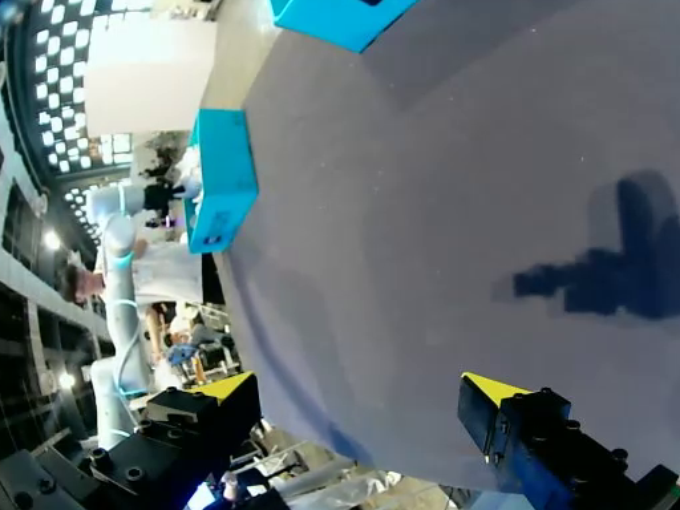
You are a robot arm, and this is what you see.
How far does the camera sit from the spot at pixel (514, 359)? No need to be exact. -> The depth is 9 inches.
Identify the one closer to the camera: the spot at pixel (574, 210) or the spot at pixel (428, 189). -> The closer one is the spot at pixel (574, 210).
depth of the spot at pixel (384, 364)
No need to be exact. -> Its depth is about 15 inches.
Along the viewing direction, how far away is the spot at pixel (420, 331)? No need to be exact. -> I'd say 13 inches.
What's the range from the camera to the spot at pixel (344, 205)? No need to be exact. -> I'd say 16 inches.
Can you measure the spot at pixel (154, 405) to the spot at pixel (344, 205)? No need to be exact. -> They're about 14 inches apart.
